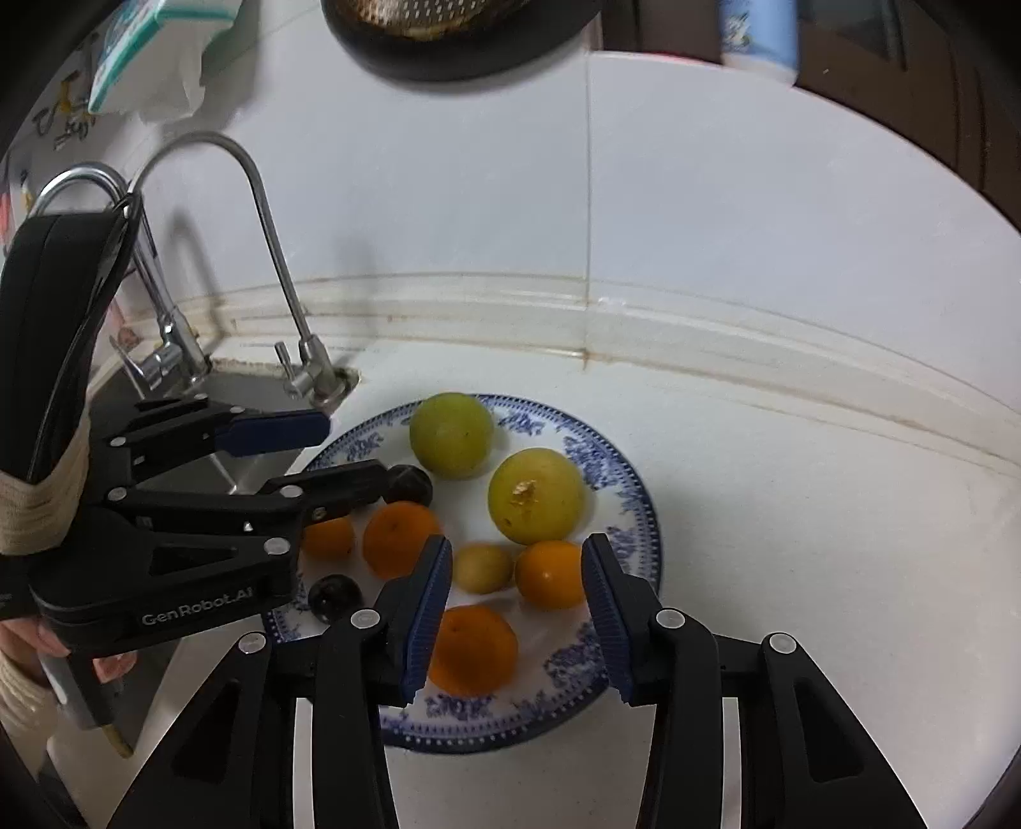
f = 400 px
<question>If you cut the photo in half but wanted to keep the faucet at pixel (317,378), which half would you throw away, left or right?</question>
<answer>right</answer>
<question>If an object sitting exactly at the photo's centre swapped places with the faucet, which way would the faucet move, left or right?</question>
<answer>right</answer>
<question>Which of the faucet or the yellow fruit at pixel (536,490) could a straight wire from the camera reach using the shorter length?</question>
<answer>the yellow fruit</answer>
